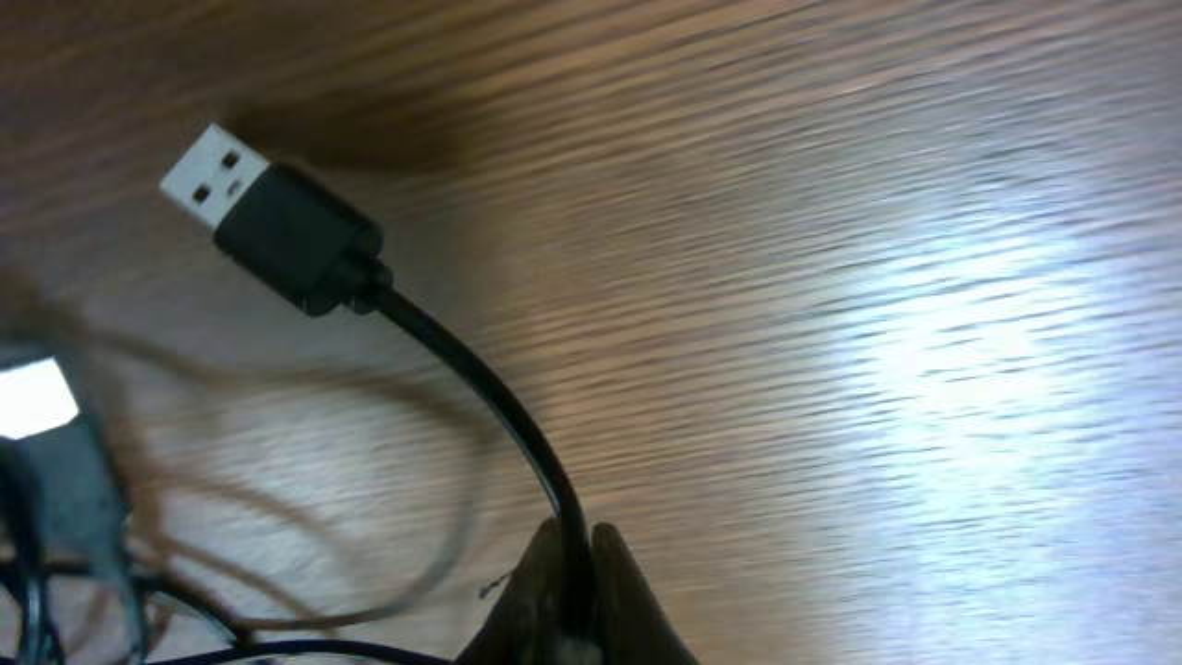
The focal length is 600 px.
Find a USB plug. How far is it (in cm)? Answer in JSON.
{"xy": [292, 233], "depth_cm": 7.9}
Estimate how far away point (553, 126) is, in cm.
8.6
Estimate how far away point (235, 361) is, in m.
0.109
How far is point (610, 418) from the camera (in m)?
0.109
